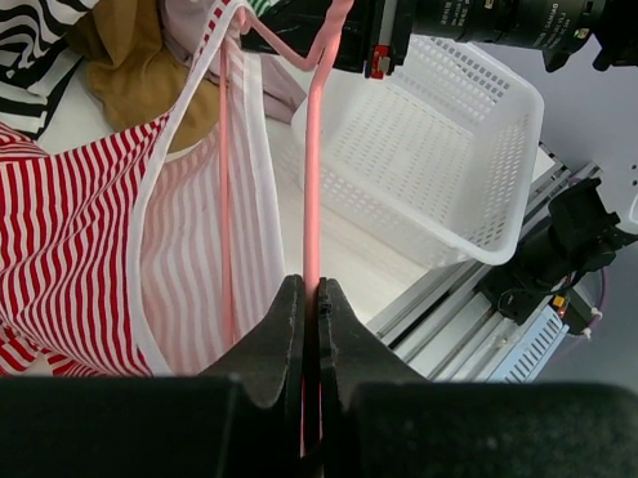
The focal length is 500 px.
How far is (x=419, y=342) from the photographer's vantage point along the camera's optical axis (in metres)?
0.542

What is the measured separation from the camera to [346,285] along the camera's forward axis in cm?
54.7

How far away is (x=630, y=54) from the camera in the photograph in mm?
282

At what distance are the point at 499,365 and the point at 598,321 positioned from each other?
19.3 cm

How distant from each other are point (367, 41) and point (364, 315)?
1.041 ft

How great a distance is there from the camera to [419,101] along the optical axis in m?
0.747

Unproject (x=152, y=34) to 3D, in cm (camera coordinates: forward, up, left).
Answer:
(53.2, 22.1, 17.9)

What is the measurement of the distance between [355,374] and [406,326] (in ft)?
1.600

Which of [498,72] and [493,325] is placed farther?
[498,72]

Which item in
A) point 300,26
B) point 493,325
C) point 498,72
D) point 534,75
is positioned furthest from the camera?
point 534,75

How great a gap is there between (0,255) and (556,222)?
1.815 ft

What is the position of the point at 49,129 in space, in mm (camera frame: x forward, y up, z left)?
(505, 112, 274)

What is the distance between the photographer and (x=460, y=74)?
2.327 feet

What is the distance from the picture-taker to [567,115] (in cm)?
84.2

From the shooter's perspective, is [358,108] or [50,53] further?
[358,108]

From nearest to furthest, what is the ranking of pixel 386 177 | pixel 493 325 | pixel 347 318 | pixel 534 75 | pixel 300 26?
pixel 347 318 → pixel 300 26 → pixel 493 325 → pixel 386 177 → pixel 534 75

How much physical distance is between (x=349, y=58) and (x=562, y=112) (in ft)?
2.244

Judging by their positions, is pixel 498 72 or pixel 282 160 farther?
pixel 498 72

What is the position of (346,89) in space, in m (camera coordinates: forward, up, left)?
(0.639, 0.192, -0.035)

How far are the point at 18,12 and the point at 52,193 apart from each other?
17.4 centimetres

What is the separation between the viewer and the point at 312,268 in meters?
0.138

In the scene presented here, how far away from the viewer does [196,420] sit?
0.033 metres

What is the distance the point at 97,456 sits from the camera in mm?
31
